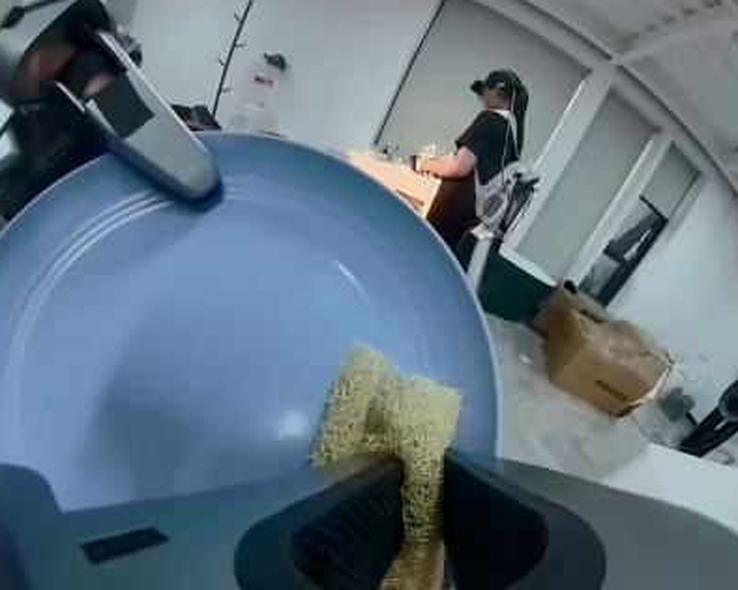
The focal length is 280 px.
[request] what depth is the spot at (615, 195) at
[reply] about 2.23 m
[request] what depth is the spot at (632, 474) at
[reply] about 0.65 m
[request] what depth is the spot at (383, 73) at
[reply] about 2.20 m
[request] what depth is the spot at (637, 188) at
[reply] about 2.01 m
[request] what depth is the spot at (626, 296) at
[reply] about 2.51 m
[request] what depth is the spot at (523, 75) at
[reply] about 2.01 m
